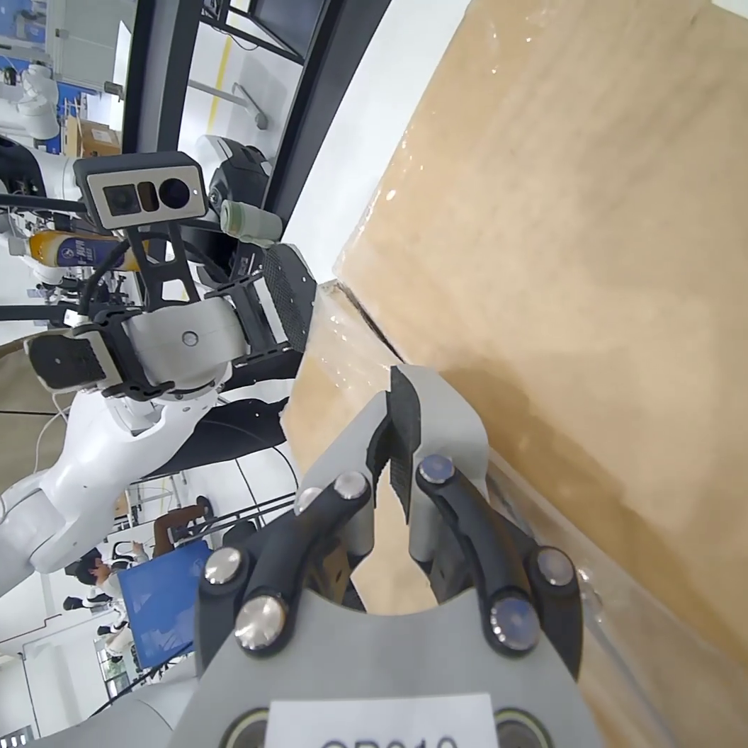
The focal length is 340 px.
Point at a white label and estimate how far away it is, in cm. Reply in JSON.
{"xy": [438, 720], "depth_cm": 4.9}
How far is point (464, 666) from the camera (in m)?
0.055
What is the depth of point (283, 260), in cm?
18.0
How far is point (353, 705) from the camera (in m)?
0.050
